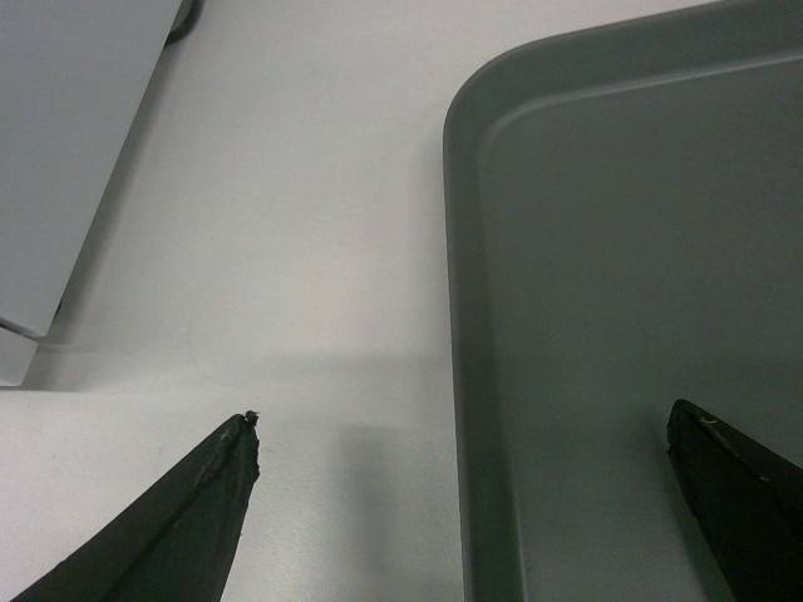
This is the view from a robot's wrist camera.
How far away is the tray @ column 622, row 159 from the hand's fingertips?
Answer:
Roughly 102 millimeters
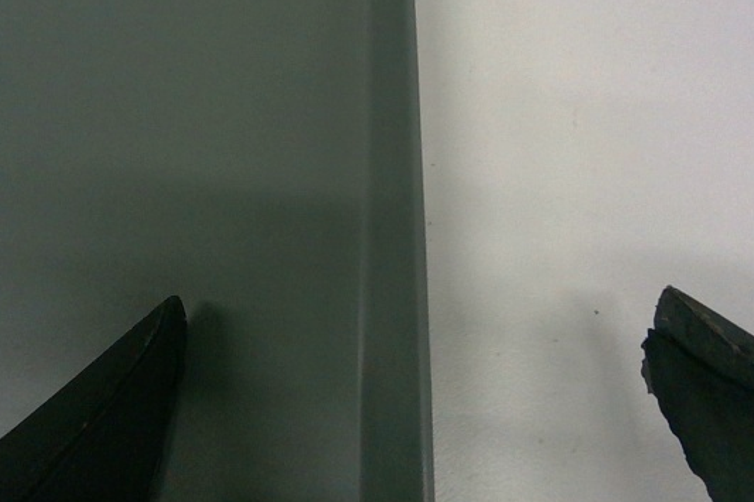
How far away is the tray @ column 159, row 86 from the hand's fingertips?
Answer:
Roughly 75 millimeters
